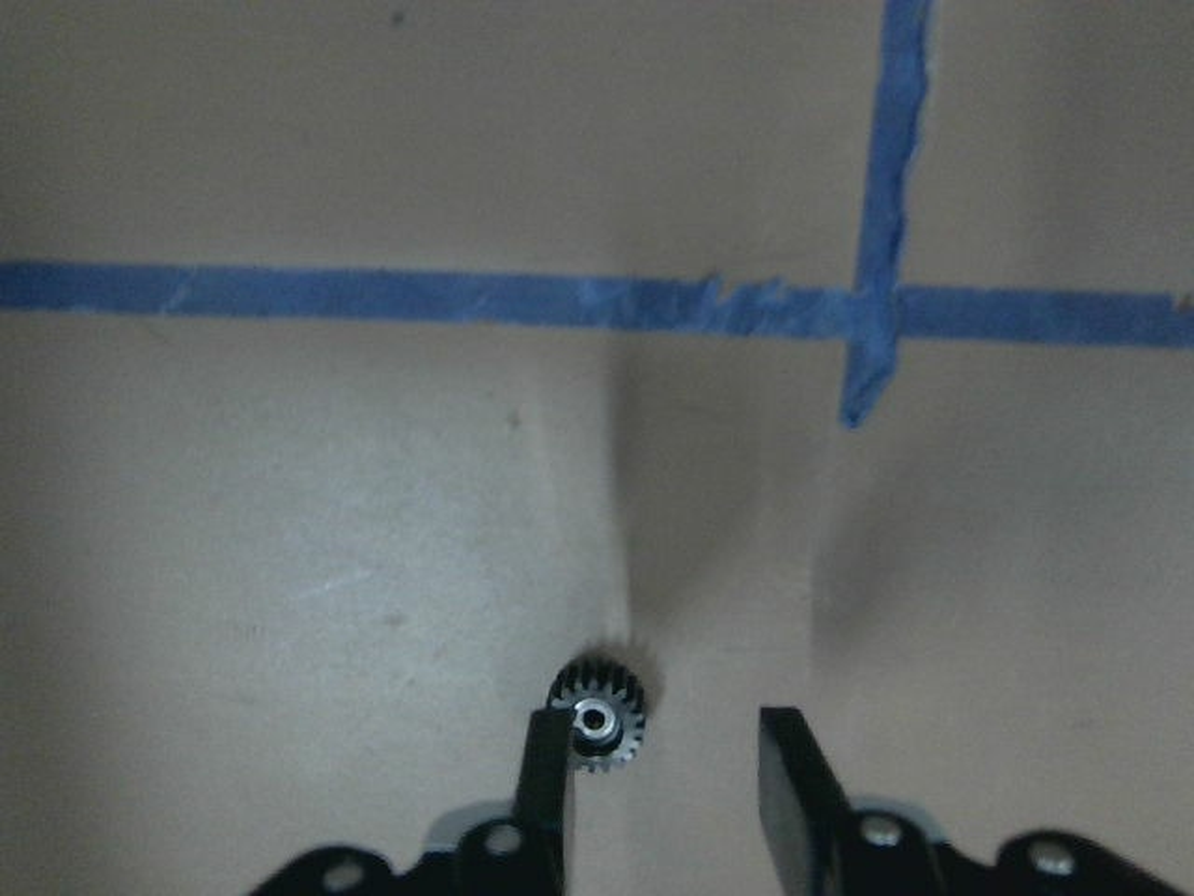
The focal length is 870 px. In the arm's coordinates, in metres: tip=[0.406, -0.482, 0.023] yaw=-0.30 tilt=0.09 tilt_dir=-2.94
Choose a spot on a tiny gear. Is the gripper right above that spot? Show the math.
Tiny gear: pixel (599, 689)
Where the gripper would land: (665, 690)
Gap right in the picture ≈ -0.014 m
Gap up in the picture ≈ 0.003 m
Picture right, in the arm's axes = (cos(yaw), sin(yaw)) = (cos(-0.30), sin(-0.30)) = (0.955, -0.296)
Picture up, in the arm's axes = (-sin(yaw), cos(yaw)) = (0.296, 0.955)
Move = gap right × picture right + gap up × picture up = -0.014 × (0.955, -0.296) + 0.003 × (0.296, 0.955) = (-0.012, 0.007) m
New position = tip + move = (0.406, -0.482) + (-0.012, 0.007) = (0.394, -0.475) m
Distance to move = √((-0.012)² + 0.007²) = 0.014 m
Lined up (within 0.02 m)? 0.014 < 0.02, so yes
